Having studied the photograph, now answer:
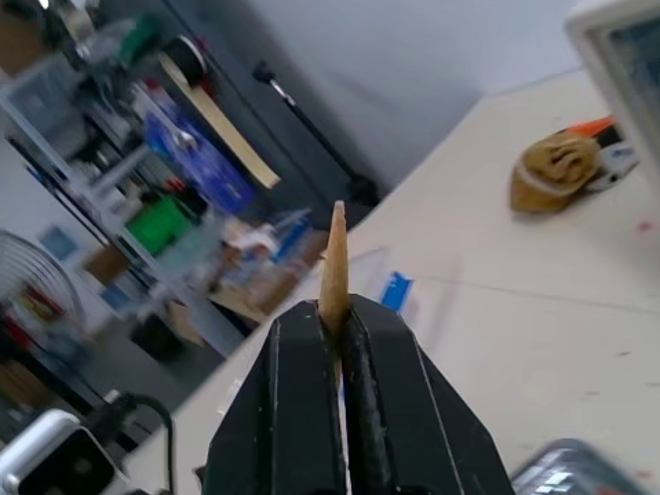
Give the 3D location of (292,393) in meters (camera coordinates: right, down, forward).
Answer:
(-0.005, 0.018, 0.067)

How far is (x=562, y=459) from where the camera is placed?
0.308m

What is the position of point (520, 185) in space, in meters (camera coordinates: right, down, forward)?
(0.181, -0.059, 0.531)

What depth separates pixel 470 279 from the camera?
0.548 meters

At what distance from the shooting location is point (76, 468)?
23.9 centimetres

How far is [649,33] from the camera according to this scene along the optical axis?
0.287 meters

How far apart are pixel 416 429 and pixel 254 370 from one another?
0.96 inches

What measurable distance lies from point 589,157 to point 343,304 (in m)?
0.460

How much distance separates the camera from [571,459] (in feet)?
0.993

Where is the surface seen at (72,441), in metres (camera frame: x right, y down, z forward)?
(-0.120, 0.090, 0.241)

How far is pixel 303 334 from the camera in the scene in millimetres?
79

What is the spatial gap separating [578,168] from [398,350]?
1.536ft

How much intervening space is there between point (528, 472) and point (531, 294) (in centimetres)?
18.3

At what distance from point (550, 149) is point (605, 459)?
0.990ft

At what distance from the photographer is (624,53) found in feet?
0.987

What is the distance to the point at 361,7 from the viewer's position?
0.918m

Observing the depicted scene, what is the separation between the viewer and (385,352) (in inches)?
2.96

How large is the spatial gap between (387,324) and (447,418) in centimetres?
1.9
